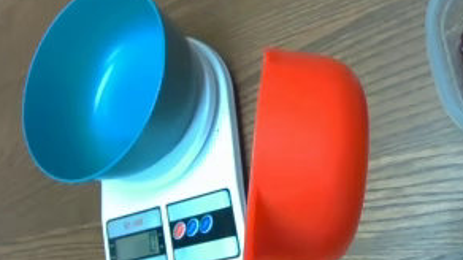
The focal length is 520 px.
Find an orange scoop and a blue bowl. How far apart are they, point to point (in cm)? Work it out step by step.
Orange scoop: pixel (309, 148), depth: about 9.5 cm
Blue bowl: pixel (116, 72), depth: about 48.1 cm
Offset in the image plane: about 15.8 cm
Depth offset = 48.1 - 9.5 = 38.6 cm
Straight-line distance = sqrt(offset in the image plane^2 + depth offset^2) = sqrt(15.8^2 + 38.6^2) = 41.7 cm
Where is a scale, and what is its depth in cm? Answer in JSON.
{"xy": [172, 208], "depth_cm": 43.9}
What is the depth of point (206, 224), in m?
0.419
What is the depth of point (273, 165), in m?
0.094
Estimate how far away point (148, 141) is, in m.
0.379
